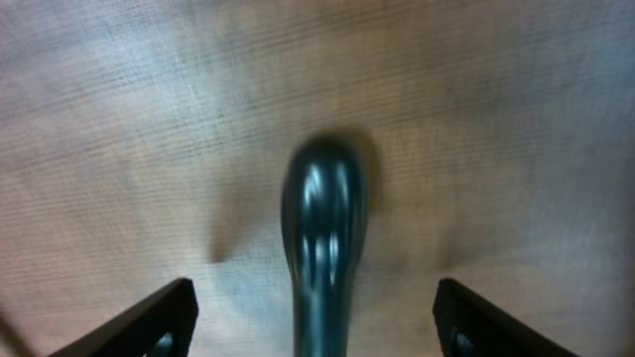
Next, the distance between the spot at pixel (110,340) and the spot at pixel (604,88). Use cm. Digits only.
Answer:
13.5
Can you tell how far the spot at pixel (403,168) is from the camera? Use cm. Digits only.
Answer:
9.9
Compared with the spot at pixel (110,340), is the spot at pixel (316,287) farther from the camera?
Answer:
yes
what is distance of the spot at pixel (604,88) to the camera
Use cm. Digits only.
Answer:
8.9
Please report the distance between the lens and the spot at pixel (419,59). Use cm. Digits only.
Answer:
8.9
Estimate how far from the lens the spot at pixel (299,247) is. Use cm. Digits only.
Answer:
9.5
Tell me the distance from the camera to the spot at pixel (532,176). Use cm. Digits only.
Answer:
9.8
